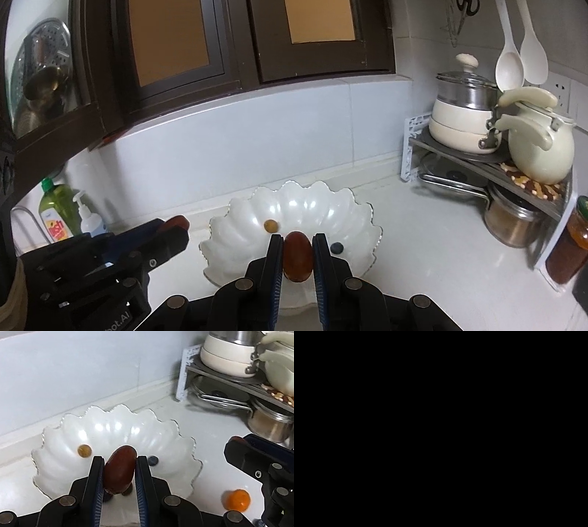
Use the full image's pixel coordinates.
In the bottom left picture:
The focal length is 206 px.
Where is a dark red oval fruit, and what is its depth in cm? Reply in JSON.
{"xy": [119, 476], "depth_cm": 11.0}
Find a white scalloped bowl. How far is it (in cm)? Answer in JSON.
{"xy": [164, 440], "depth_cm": 40.0}
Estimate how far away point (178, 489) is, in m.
0.29
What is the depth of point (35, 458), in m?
0.31
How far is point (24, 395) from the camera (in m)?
0.36
